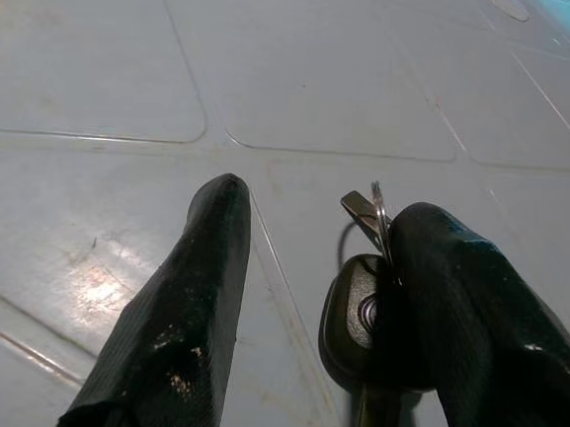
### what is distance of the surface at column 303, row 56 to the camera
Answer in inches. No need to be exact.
About 7 inches from the camera.

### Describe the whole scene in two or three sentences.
Two dark gripper fingers reach in from the bottom of the view over a pale, glossy tiled surface. A black key with a metal ring lies by the right finger, partly hidden by it. Light reflects off the tiles on the left, and a bit of bright blue shows in the top right corner.

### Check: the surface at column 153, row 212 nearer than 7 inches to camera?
yes

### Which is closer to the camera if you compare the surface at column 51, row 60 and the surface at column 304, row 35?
The surface at column 51, row 60 is the nearer one.

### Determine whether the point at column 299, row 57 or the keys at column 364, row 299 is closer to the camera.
Going with the keys.

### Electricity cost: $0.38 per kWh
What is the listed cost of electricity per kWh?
The listed electricity cost is $0.38 per kWh.

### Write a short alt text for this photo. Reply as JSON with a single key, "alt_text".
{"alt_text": "Two dark gripper fingers beside a black key with a metal ring on a pale tiled surface"}

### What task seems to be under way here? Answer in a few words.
Picking up a key

